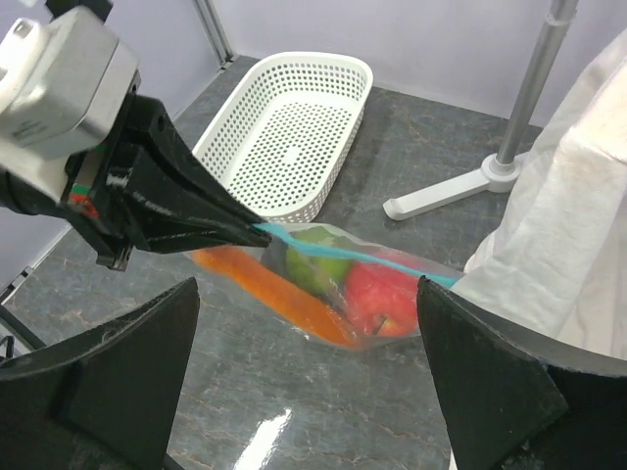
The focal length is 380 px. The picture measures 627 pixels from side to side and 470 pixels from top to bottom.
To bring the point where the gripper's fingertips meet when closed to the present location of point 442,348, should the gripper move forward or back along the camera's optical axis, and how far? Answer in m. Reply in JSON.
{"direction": "back", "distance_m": 0.028}

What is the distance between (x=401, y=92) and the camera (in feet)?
2.403

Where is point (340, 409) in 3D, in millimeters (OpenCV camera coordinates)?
(35, 212, 465)

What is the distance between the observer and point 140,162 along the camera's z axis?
17.7 centimetres

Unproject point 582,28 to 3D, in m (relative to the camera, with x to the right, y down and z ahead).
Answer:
(0.364, -0.279, 0.510)

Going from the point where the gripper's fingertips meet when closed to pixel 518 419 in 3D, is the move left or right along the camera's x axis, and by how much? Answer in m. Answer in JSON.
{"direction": "right", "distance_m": 0.044}

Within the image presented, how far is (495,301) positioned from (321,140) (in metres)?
0.547

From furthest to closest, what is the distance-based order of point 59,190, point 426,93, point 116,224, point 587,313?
point 426,93
point 587,313
point 116,224
point 59,190

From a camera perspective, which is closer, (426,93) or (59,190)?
(59,190)

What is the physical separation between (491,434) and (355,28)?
74.4 centimetres

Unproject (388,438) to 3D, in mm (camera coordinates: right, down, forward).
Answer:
(89, 234, 440)

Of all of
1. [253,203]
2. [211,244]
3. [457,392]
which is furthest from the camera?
[253,203]

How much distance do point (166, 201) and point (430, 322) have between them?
144 mm

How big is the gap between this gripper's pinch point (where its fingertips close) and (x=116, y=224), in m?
0.112

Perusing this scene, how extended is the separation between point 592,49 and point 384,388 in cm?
53.6

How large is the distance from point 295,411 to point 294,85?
588 mm

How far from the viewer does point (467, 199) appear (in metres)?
0.584

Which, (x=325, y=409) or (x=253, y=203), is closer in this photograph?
(x=325, y=409)

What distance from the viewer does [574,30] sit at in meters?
0.516

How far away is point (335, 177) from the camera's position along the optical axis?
2.057 feet

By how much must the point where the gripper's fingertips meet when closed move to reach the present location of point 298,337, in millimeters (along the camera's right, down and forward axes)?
(-16, 117, 372)

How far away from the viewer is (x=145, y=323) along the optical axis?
0.101m

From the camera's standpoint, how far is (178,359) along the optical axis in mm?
125

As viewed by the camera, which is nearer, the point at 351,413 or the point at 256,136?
the point at 351,413

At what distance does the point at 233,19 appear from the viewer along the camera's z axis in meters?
0.843

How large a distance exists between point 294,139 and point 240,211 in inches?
19.37

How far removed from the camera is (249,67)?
86.9 centimetres
